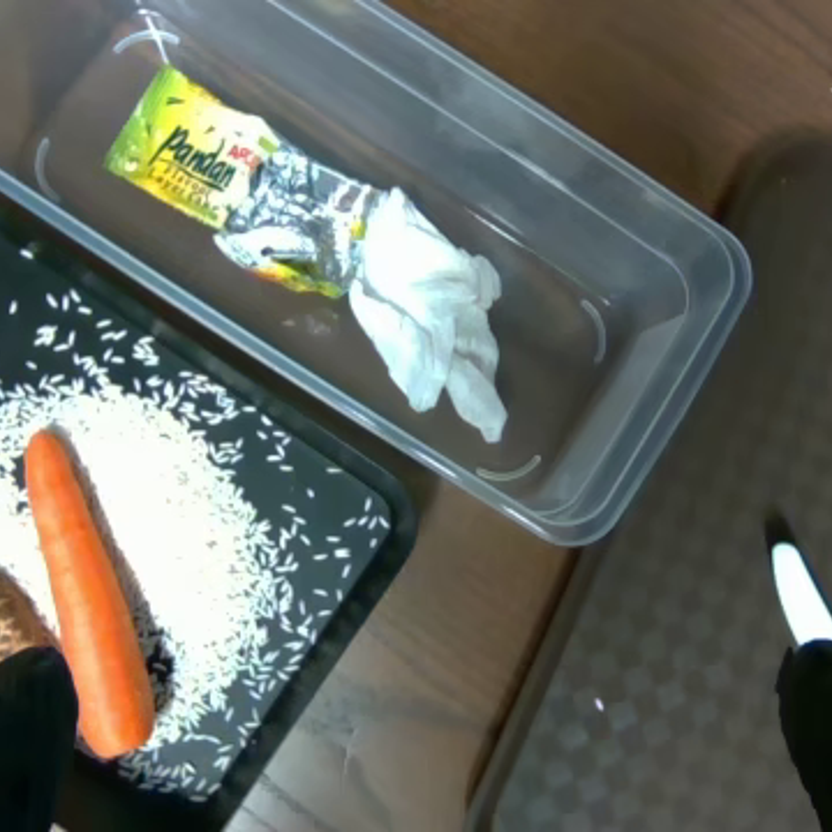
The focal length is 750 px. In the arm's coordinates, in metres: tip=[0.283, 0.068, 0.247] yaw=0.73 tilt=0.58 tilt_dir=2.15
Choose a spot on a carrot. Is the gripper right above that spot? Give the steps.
Carrot: at (98, 636)
Where the gripper would land: (374, 555)
Error right in the picture ~ -0.115 m
Error up in the picture ~ -0.033 m
Picture right, in the arm's axes = (cos(yaw), sin(yaw)) = (cos(0.73), sin(0.73)) = (0.745, 0.667)
Picture up, in the arm's axes = (-sin(yaw), cos(yaw)) = (-0.667, 0.745)
Move = error right * picture right + error up * picture up = -0.115 * (0.745, 0.667) + (-0.033) * (-0.667, 0.745) = (-0.064, -0.101) m
New position = tip + move = (0.283, 0.068) + (-0.064, -0.101) = (0.219, -0.033) m
Length of the move = sqrt((-0.064)**2 + (-0.101)**2) = 0.120 m
Lined up (within 0.02 m)? 0.120 >= 0.02, so no
